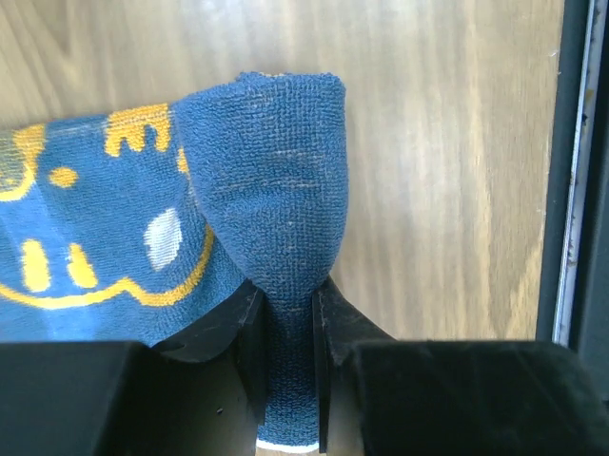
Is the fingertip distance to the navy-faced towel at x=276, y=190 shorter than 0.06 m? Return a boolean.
True
